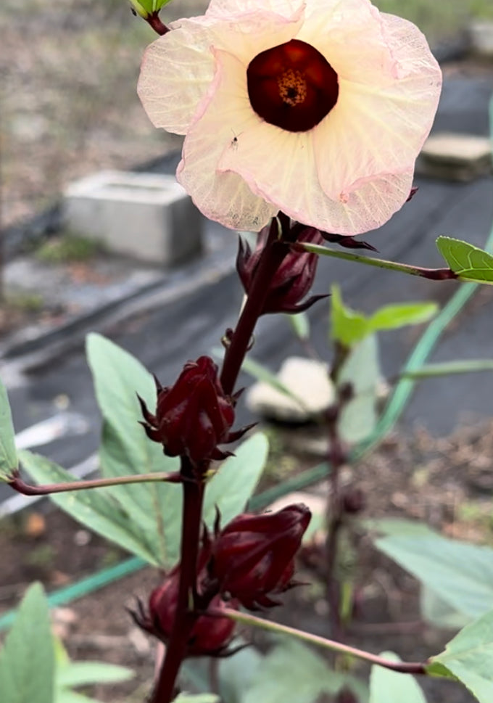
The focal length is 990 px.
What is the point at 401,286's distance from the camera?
290 centimetres

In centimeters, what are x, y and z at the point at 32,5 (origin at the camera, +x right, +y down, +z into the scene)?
(-72, -117, 330)

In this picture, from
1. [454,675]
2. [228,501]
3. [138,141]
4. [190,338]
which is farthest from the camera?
[138,141]

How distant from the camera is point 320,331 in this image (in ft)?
8.70

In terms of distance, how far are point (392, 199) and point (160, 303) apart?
2374 millimetres

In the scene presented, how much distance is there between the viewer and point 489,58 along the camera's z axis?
5.79m

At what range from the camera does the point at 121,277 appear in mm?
2858

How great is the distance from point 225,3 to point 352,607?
910 mm

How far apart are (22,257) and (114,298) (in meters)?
0.39

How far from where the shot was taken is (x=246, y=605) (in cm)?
42

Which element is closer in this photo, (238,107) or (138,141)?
(238,107)

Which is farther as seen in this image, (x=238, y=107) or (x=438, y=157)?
(x=438, y=157)

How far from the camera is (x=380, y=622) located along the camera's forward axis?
171cm

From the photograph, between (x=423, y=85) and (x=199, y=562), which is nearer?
(x=423, y=85)

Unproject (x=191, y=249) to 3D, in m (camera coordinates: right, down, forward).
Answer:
(-0.16, -0.31, 2.94)

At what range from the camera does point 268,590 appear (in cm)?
41

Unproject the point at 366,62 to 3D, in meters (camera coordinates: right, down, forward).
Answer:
(0.04, -0.09, 0.32)

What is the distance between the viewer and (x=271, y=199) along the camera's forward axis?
315 millimetres

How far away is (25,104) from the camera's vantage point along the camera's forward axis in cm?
363

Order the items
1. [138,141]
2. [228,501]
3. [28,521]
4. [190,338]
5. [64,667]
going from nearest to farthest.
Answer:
[228,501]
[64,667]
[28,521]
[190,338]
[138,141]

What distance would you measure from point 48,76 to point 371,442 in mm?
2556

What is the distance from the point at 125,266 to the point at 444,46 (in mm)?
3438

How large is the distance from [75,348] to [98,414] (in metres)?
0.32
